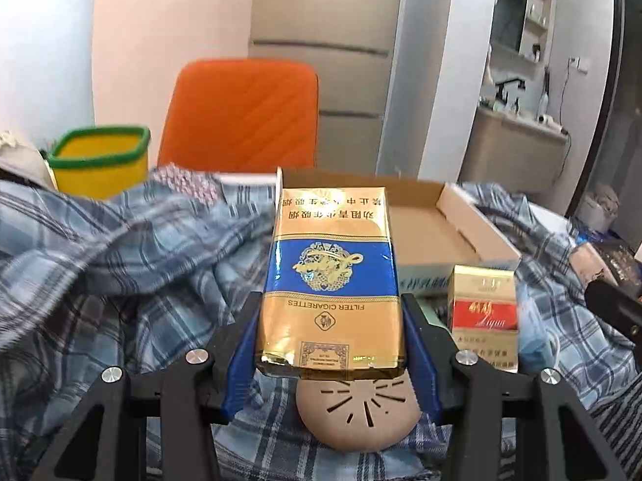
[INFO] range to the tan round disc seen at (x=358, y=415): 15 centimetres
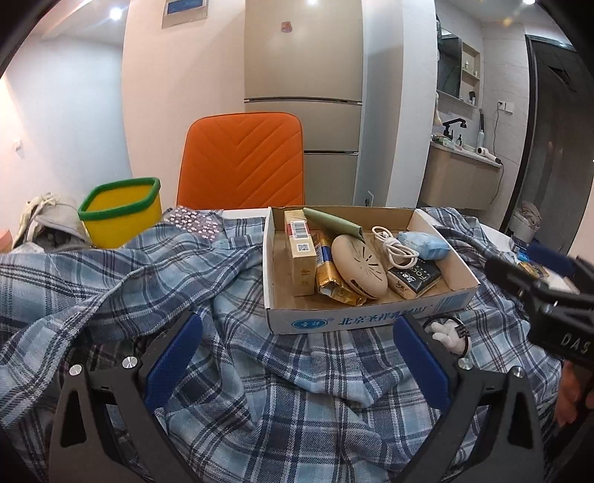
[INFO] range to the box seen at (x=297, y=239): 23 centimetres
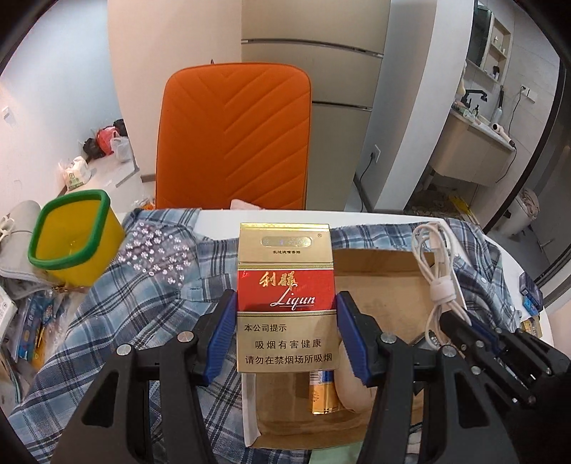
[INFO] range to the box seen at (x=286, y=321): 11 centimetres
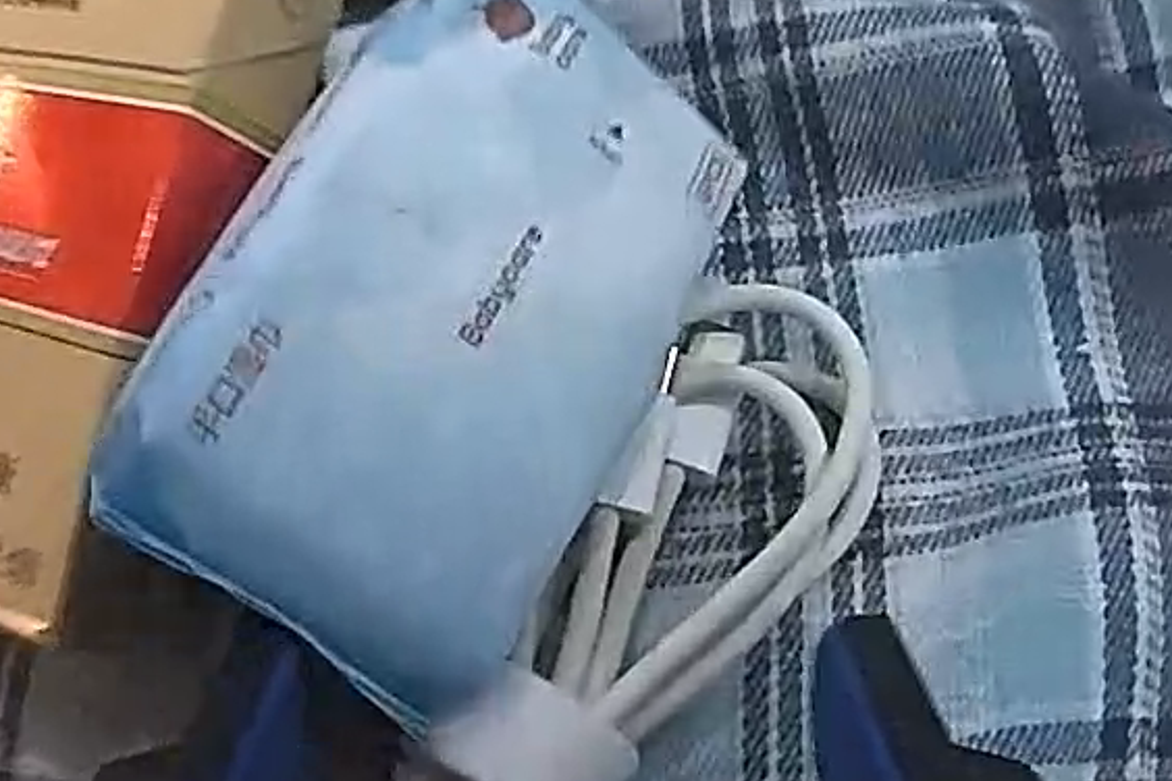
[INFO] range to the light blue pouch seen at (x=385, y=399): 12 centimetres
